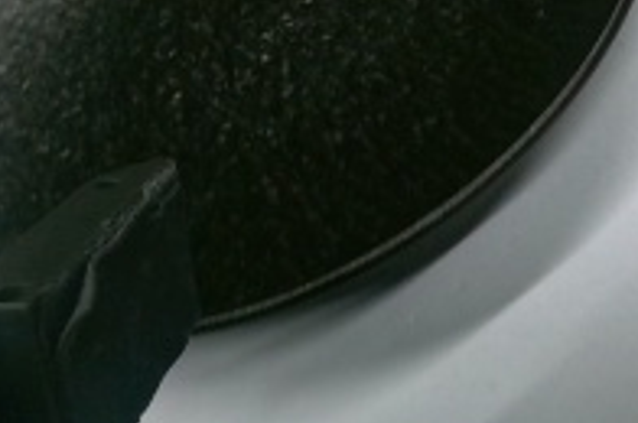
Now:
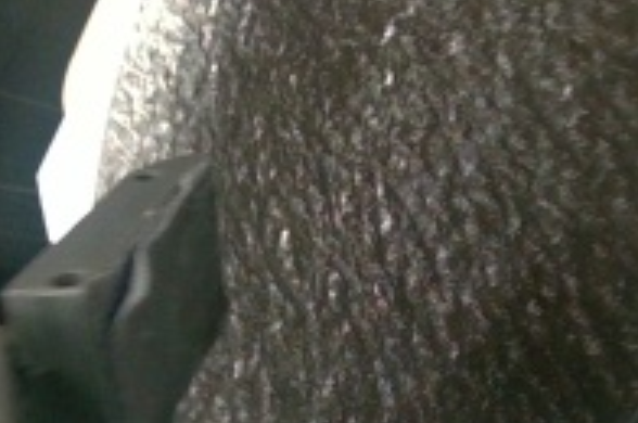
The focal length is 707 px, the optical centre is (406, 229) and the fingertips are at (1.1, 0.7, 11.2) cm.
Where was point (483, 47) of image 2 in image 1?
out of view
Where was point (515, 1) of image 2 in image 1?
out of view
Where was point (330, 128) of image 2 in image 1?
[244, 25]
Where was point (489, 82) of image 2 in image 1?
[396, 8]
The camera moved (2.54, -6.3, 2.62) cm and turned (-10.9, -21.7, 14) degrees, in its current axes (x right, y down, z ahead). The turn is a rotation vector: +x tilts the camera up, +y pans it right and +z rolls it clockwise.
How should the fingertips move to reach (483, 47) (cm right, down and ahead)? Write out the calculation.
Match in image 1: out of view, so can't triangulate
Estimated depth ≈ 13.0 cm
Right of the camera = (x − centre x) × depth ÷ focal length = (483 − 406) × 13.0 ÷ 707 = 1.4 cm
Down from the camera = (y − centre y) × depth ÷ focal length = (47 − 229) × 13.0 ÷ 707 = -3.3 cm
Offset = (right, down, depth) − fingertips = (1.4, -3.3, 13.0) − (1.1, 0.7, 11.2) = (0.3, -4.0, 1.8) cm
Between the fingers? no
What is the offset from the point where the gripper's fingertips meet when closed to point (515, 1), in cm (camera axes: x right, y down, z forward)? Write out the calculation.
Match in image 1: out of view, so can't triangulate
Estimated depth ≈ 12.6 cm
Right of the camera = (x − centre x) × depth ÷ focal length = (515 − 406) × 12.6 ÷ 707 = 1.9 cm
Down from the camera = (y − centre y) × depth ÷ focal length = (1 − 229) × 12.6 ÷ 707 = -4.1 cm
Offset = (right, down, depth) − fingertips = (1.9, -4.1, 12.6) − (1.1, 0.7, 11.2) = (0.8, -4.8, 1.4) cm
Between the fingers? no
